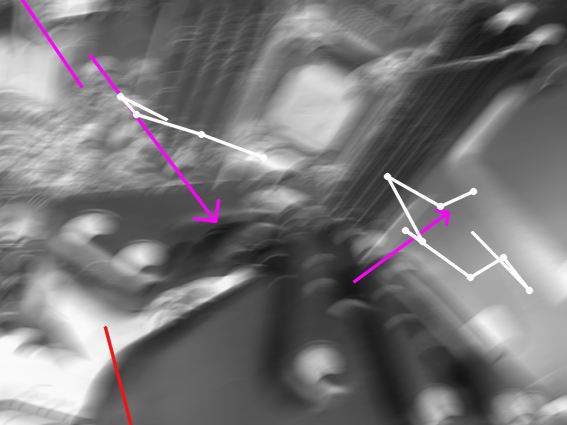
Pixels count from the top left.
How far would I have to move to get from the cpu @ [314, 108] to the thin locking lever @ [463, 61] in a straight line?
3.2 inches.
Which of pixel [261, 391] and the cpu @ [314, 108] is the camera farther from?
The cpu @ [314, 108].
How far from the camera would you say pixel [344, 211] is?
9.5 inches.
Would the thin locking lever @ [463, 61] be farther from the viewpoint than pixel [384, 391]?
Yes.
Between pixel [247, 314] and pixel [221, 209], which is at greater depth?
Pixel [221, 209].
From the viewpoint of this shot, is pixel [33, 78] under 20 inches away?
Yes.
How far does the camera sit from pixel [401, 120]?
8.2 inches.
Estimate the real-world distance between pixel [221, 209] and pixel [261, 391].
2.0 inches.
